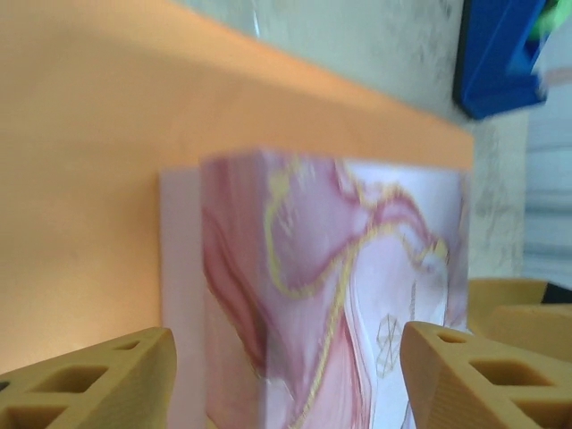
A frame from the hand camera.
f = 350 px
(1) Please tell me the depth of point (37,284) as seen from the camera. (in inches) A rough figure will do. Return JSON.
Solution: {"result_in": 5}
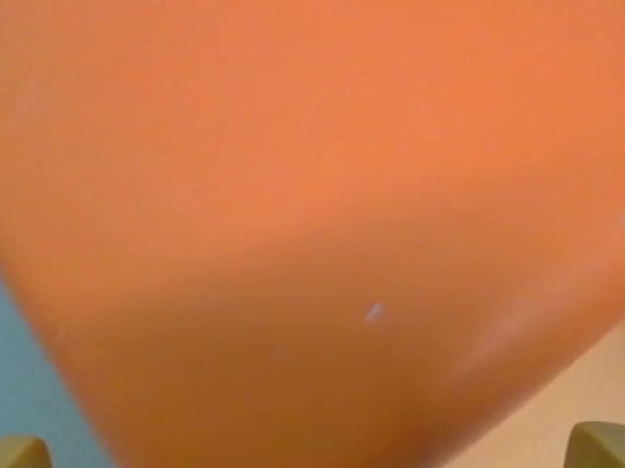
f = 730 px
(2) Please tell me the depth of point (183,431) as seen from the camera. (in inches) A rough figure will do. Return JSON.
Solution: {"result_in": 4}
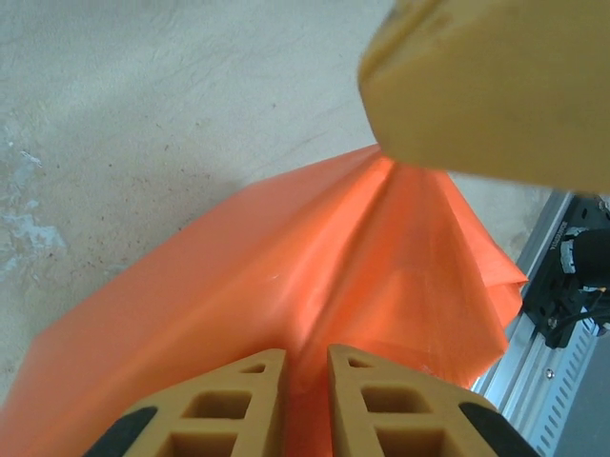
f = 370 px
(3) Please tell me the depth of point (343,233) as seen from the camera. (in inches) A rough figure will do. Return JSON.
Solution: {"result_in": 4}
